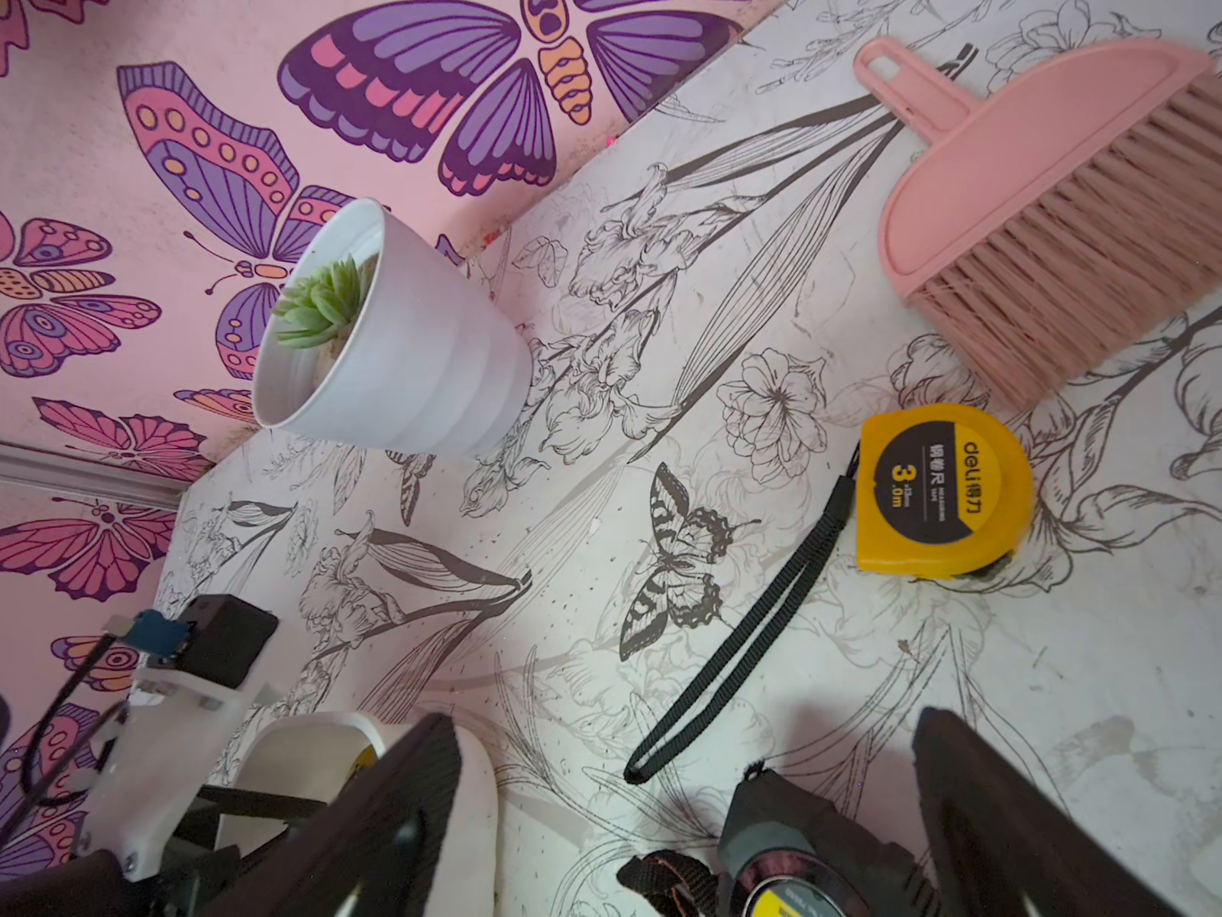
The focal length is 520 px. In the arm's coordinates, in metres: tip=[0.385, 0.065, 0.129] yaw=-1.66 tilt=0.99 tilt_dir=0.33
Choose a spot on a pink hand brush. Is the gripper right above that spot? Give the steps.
Pink hand brush: at (1097, 192)
Spot straight below the gripper: (859, 715)
Gap right in the image ≈ 0.109 m
Gap up in the image ≈ 0.162 m
Image right, in the arm's axes = (cos(yaw), sin(yaw)) = (cos(-1.66), sin(-1.66)) = (-0.089, -0.996)
Image up, in the arm's axes = (-sin(yaw), cos(yaw)) = (0.996, -0.089)
Move = gap right × image right + gap up × image up = 0.109 × (-0.089, -0.996) + 0.162 × (0.996, -0.089) = (0.152, -0.123) m
New position = tip + move = (0.385, 0.065) + (0.152, -0.123) = (0.537, -0.058) m
Distance to move = √(0.152² + (-0.123)²) = 0.196 m
Lined up (within 0.02 m)? 0.196 ≥ 0.02, so no
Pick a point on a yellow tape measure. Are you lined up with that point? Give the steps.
Yellow tape measure: at (945, 482)
Spot straight below the gripper: (859, 715)
Gap right in the image ≈ 0.044 m
Gap up in the image ≈ 0.067 m
Image right, in the arm's axes = (cos(yaw), sin(yaw)) = (cos(-1.66), sin(-1.66)) = (-0.089, -0.996)
Image up, in the arm's axes = (-sin(yaw), cos(yaw)) = (0.996, -0.089)
Move = gap right × image right + gap up × image up = 0.044 × (-0.089, -0.996) + 0.067 × (0.996, -0.089) = (0.063, -0.050) m
New position = tip + move = (0.385, 0.065) + (0.063, -0.050) = (0.448, 0.015) m
Distance to move = √(0.063² + (-0.050)²) = 0.080 m
Lined up (within 0.02 m)? 0.080 ≥ 0.02, so no
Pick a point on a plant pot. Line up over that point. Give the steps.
Plant pot: at (425, 387)
Spot straight below the gripper: (859, 715)
Gap right in the image ≈ -0.193 m
Gap up in the image ≈ 0.146 m
Image right, in the arm's axes = (cos(yaw), sin(yaw)) = (cos(-1.66), sin(-1.66)) = (-0.089, -0.996)
Image up, in the arm's axes = (-sin(yaw), cos(yaw)) = (0.996, -0.089)
Move = gap right × image right + gap up × image up = -0.193 × (-0.089, -0.996) + 0.146 × (0.996, -0.089) = (0.163, 0.179) m
New position = tip + move = (0.385, 0.065) + (0.163, 0.179) = (0.548, 0.244) m
Distance to move = √(0.163² + 0.179²) = 0.242 m
Lined up before moving (within 0.02 m)? 0.242 ≥ 0.02, so no
